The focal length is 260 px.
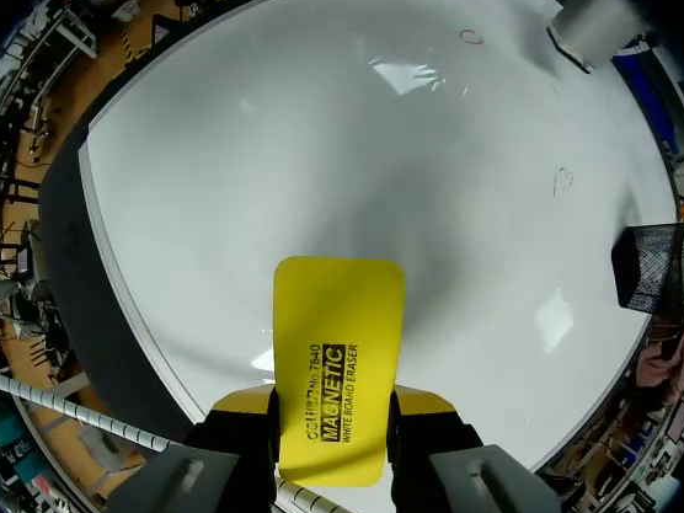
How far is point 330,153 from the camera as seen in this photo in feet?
0.503

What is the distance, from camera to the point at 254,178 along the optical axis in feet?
0.498

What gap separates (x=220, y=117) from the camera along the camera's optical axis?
0.153m

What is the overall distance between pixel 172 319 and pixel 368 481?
6.16 inches

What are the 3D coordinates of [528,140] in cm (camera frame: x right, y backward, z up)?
(15.3, -15.7, 9.8)

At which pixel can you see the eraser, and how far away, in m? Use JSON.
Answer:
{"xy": [338, 369], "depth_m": 0.085}

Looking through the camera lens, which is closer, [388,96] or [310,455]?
[310,455]

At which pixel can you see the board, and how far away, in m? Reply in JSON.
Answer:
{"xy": [302, 161], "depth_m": 0.153}

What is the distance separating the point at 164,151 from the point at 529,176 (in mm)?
279

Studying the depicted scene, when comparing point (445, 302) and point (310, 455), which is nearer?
point (310, 455)

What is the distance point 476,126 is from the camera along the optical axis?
15.6 centimetres

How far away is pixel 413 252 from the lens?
0.152 meters

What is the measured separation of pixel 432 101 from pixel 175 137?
0.626ft

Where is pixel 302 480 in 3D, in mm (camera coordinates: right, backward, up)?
(-17, -81, -97)

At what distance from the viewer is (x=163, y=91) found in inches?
6.03

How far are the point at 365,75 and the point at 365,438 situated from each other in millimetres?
215

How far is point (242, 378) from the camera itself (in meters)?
0.148

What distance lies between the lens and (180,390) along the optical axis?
147mm
